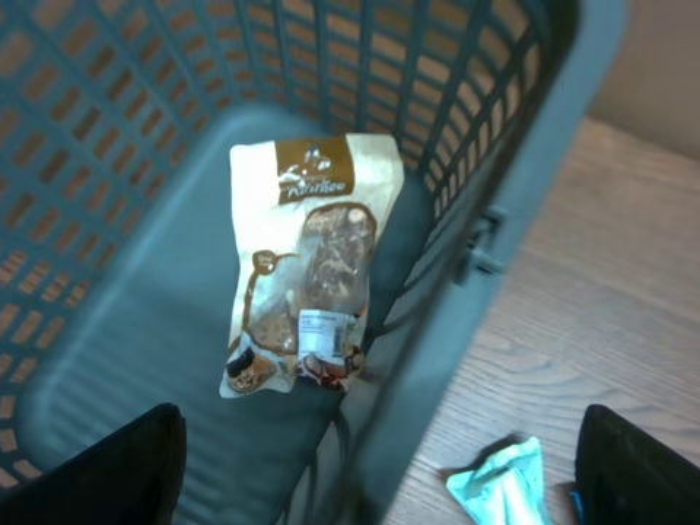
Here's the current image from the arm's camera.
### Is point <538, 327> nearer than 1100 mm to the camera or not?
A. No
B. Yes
B

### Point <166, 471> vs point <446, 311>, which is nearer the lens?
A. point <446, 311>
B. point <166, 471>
B

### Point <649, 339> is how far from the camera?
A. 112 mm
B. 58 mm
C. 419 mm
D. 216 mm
C

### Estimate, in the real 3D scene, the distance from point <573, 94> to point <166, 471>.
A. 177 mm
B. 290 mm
A

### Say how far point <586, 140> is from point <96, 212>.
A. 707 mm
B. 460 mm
B

